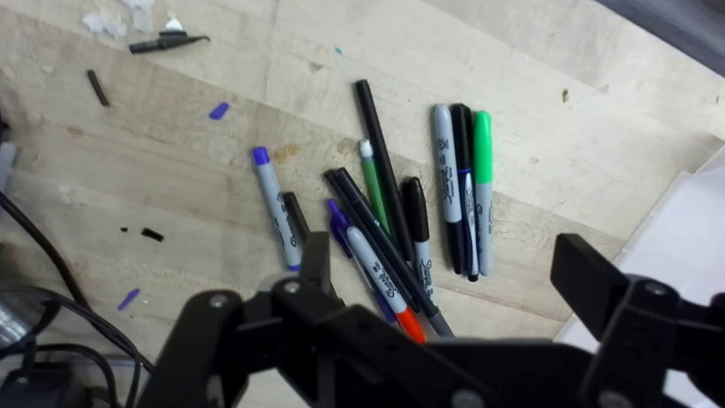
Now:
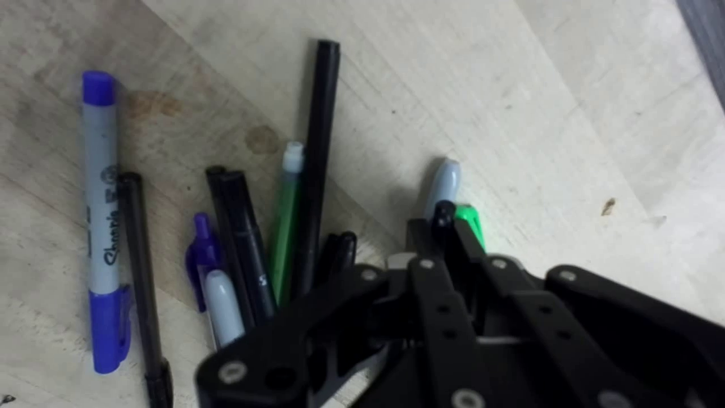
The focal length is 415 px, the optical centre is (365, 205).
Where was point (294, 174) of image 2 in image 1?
[369, 157]
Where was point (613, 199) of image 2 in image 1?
[565, 89]
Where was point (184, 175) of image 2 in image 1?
[313, 183]
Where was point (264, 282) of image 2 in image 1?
[378, 223]
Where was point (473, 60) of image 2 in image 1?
[440, 53]
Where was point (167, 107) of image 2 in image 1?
[293, 150]
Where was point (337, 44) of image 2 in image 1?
[365, 80]
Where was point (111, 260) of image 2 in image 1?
[294, 244]
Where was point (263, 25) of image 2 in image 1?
[325, 88]
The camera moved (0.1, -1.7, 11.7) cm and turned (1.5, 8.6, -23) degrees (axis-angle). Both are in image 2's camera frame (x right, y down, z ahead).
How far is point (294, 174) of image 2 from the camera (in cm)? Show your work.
In image 1: (369, 157)
Lens distortion: small
Without the rotation = (369, 157) rotated by (-1.5, -8.6, 23) degrees = (325, 160)
Parallax in x = 325 - 294 = 31 px
Pixels from centre = 325 - 365 = -40 px
Depth = (focal length × move right - pixels from centre × move ahead) / parallax = (415 × 0.1 - (-40) × 11.7) / 31 = (41.5 - (-468)) / 31 = 509.5 / 31 = 16.4 cm
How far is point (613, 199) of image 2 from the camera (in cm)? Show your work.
In image 1: (565, 89)
Lens distortion: small
Without the rotation = (565, 89) rotated by (-1.5, -8.6, 23) degrees = (518, 177)
Parallax in x = 518 - 613 = -95 px
Pixels from centre = 518 - 365 = 153 px
Depth = (focal length × move right - pixels from centre × move ahead) / parallax = (415 × 0.1 - 153 × 11.7) / (-95) = (41.5 - 1790.1) / (-95) = -1748.6 / (-95) = 18.4 cm
